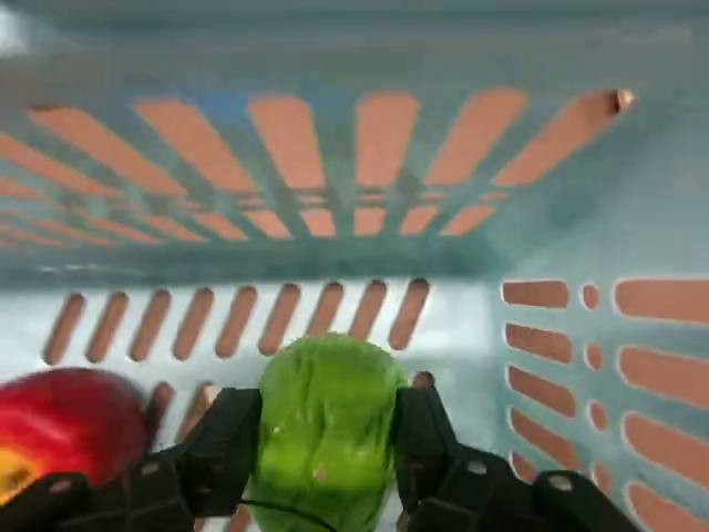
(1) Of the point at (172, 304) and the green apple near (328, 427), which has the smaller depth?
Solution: That would be the green apple near (328, 427).
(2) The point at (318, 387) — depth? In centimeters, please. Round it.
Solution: The camera is 13 cm from the point at (318, 387).
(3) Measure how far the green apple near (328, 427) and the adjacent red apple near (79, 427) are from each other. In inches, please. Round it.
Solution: Just about 4 in.
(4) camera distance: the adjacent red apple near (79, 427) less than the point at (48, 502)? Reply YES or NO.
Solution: NO
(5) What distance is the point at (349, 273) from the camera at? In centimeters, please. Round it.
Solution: 22 cm from the camera.
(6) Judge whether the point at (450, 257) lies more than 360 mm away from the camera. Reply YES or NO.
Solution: NO
